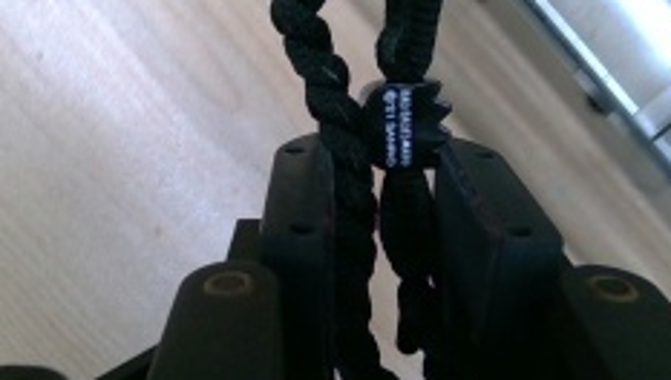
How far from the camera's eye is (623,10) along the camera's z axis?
0.158 metres

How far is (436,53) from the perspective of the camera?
0.161 metres

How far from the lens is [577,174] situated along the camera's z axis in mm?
167

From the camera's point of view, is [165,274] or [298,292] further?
[165,274]

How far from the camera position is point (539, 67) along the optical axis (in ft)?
0.529

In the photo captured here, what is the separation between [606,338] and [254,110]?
0.388ft

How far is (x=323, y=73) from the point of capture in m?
0.086

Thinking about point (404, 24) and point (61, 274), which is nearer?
point (404, 24)

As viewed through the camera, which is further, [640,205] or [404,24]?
[640,205]

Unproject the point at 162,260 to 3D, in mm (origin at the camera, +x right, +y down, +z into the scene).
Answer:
(-48, 19, 174)

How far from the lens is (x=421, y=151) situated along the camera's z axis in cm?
9.3

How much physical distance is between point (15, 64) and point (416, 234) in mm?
125

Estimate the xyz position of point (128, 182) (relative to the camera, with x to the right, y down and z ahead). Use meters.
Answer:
(-0.056, -0.002, 0.169)

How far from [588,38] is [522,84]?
0.066 ft

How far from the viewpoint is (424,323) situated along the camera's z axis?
0.094m

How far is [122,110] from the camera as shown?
0.543 feet

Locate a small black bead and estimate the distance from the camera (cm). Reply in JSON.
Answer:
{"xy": [407, 125], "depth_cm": 9.1}
